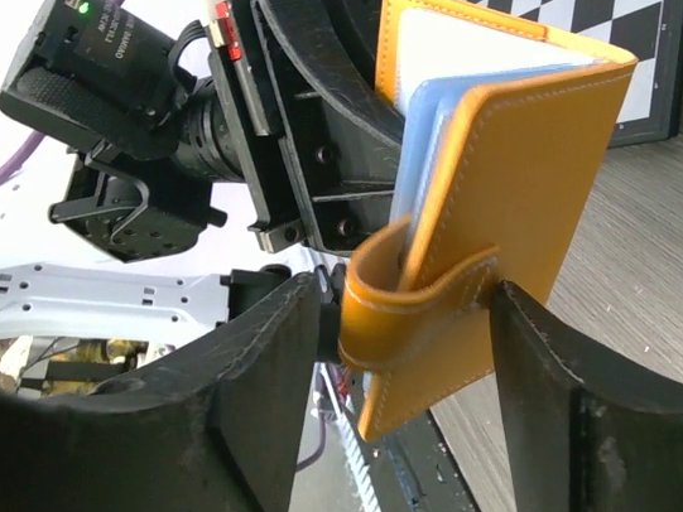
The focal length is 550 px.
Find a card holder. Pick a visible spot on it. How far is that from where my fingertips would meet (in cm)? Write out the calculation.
Where the fingertips would meet: at (403, 285), depth ≈ 14.9 cm
Card holder: at (532, 124), depth ≈ 11.8 cm
Forward = object depth − fingertip depth = 11.8 − 14.9 = -3.1 cm
Right of the fingertips ≈ 2.8 cm
Down from the fingertips ≈ -3.8 cm
Distance = √(forward² + right² + down²) = √((-3.1)² + 2.8² + (-3.8)²) = 5.6 cm
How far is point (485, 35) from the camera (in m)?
0.16
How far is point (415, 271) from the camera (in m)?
0.12
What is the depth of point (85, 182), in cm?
31.1
